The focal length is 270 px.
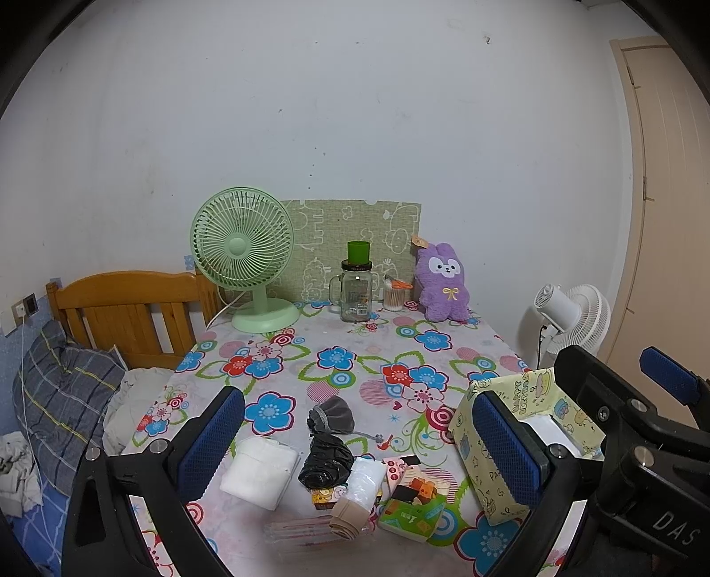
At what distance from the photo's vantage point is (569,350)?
0.087m

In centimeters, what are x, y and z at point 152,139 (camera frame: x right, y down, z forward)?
(-61.7, -51.4, 52.2)

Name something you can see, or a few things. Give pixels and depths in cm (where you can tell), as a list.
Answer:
- grey drawstring pouch [332, 415]: 33.6 cm
- beige rolled cloth [349, 516]: 19.9 cm
- white folded cloth [259, 473]: 25.5 cm
- clear plastic packet [366, 482]
- black crumpled bag [323, 461]: 24.7 cm

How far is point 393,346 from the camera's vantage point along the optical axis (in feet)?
1.858

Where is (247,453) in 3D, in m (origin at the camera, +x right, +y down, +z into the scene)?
(-0.132, 0.171, 0.275)

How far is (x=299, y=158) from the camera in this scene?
2.059 feet

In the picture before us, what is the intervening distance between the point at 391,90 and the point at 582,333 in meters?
0.902

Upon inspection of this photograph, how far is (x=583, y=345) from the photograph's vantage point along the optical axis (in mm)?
610

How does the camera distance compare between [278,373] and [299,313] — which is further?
[299,313]

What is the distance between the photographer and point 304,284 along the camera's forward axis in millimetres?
769

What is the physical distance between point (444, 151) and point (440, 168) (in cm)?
5.7

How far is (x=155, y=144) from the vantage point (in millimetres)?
530

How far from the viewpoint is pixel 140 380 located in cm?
52.7

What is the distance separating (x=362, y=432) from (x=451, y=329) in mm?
382

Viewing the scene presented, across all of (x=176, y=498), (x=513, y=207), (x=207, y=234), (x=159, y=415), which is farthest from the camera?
(x=513, y=207)

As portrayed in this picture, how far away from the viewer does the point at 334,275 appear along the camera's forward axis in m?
0.768

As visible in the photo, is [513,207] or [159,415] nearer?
[159,415]

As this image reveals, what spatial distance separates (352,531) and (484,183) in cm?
85.6
